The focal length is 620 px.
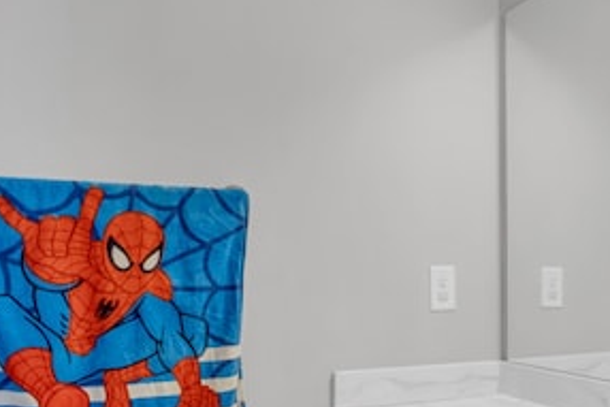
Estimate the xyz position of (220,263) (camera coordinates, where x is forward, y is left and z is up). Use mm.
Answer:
(1465, 191, -145)

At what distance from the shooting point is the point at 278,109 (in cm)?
162

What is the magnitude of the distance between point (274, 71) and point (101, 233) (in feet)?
1.95

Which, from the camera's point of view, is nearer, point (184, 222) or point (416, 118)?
point (184, 222)

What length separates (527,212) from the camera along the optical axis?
1765 mm

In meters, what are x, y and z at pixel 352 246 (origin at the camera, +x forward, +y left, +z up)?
(1.65, -0.13, -0.12)

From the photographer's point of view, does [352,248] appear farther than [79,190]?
Yes

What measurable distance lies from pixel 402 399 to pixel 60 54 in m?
1.19

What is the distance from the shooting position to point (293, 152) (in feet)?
5.32

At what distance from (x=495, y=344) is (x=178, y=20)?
4.07 ft

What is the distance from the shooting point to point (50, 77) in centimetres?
145

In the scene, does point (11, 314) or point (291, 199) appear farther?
point (291, 199)

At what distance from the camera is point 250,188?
1573mm

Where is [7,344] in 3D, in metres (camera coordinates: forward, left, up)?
(1.29, 0.60, -0.29)

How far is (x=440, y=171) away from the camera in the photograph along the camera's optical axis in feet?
5.83

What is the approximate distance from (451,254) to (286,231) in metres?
0.51

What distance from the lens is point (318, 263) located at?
63.5 inches

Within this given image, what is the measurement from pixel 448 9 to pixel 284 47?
540 mm

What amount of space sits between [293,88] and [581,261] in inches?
35.8

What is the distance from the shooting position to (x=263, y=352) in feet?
5.04

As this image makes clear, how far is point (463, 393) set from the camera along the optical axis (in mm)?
1717
